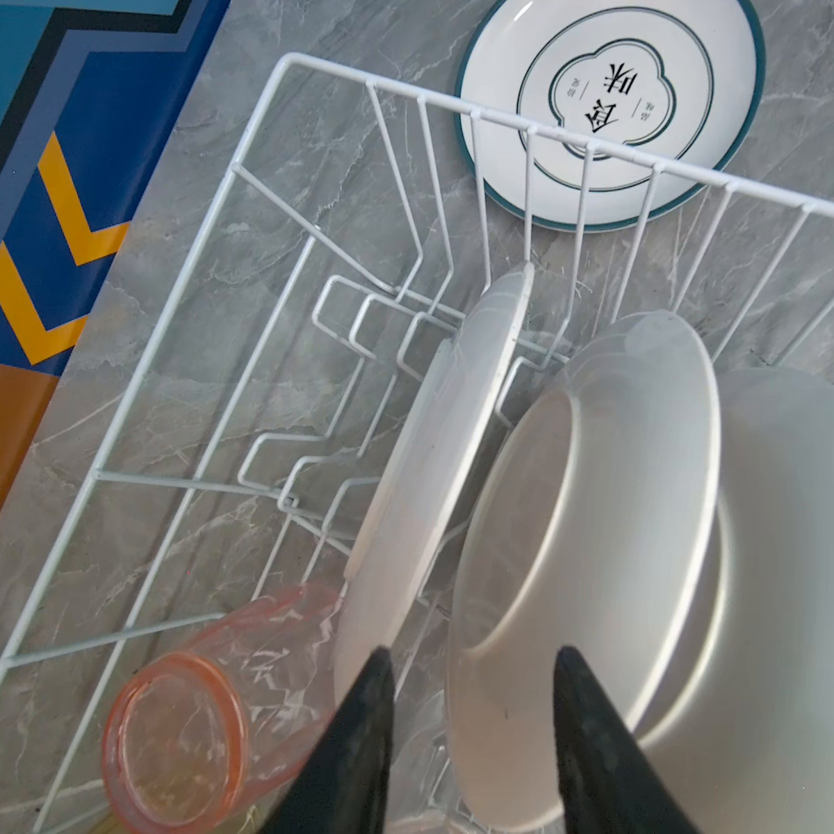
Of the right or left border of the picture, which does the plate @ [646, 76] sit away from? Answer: Left
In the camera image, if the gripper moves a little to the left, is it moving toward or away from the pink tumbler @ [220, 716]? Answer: Toward
